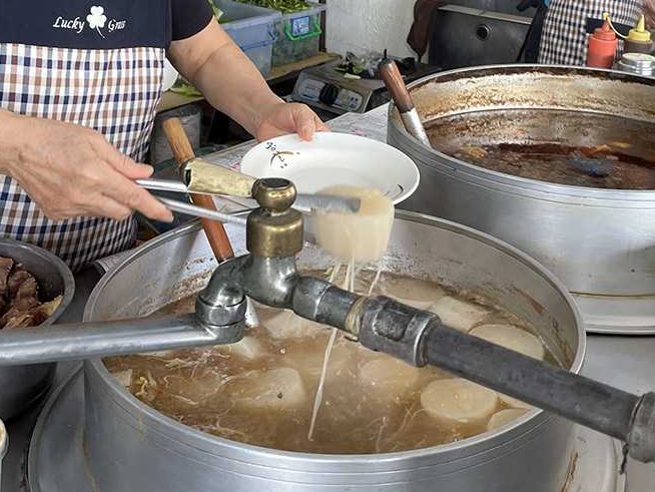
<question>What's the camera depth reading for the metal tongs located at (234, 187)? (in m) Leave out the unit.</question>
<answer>1.13</answer>
